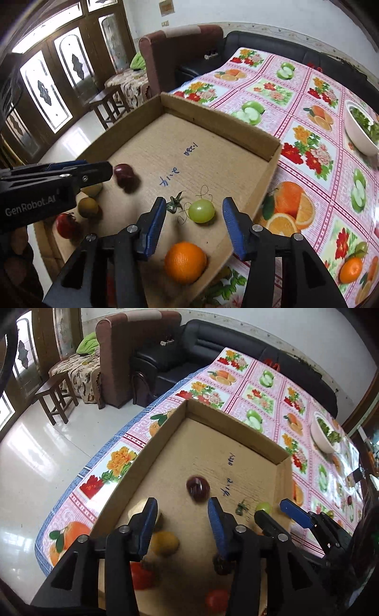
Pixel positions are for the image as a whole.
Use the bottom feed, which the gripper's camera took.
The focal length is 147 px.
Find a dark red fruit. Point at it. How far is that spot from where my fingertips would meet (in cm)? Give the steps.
Where the fingertips would meet: at (182, 501), depth ≈ 13.1 cm
Dark red fruit: at (198, 488), depth ≈ 15.9 cm
Ahead = object depth − fingertip depth = 15.9 − 13.1 = 2.8 cm
Right of the fingertips ≈ 1.8 cm
Down from the fingertips ≈ -0.7 cm
Distance = √(ahead² + right² + down²) = √(2.8² + 1.8² + (-0.7)²) = 3.4 cm
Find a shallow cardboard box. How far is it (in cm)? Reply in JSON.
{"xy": [237, 426], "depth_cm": 21.7}
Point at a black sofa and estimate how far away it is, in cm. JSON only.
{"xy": [213, 341], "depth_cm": 100.1}
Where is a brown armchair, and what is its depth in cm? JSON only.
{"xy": [123, 356], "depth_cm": 87.3}
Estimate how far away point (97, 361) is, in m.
1.09
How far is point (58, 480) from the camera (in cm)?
88.1
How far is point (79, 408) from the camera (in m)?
1.27
